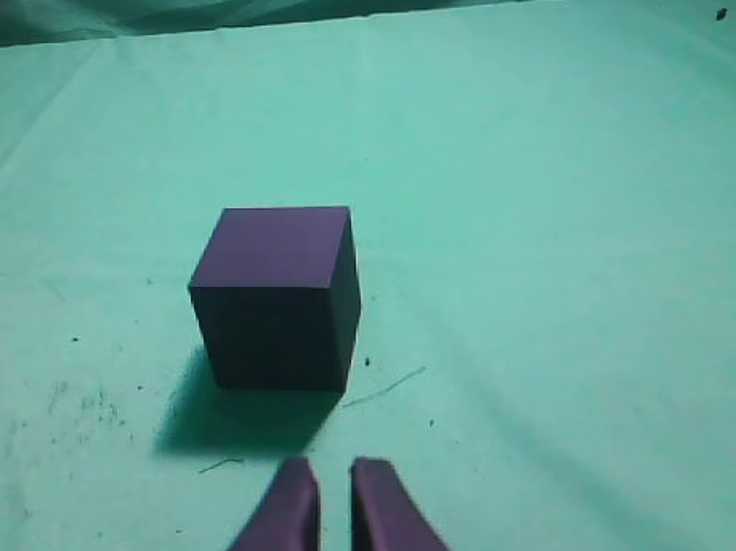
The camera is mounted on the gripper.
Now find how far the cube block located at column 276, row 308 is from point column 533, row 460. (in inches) roughly 4.3 in
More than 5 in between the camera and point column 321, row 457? yes
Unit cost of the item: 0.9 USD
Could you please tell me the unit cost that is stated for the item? The stated unit cost is 0.9 USD.
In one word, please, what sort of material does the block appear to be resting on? Cloth
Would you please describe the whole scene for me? A dark purple cube sits on a green, cloth-like surface marked with small dark specks and a few thin lines. The cube casts a shadow toward the lower left. The tips of two gripper fingers are visible at the bottom edge, with a narrow gap between them.
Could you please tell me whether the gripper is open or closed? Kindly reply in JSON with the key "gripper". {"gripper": "open"}
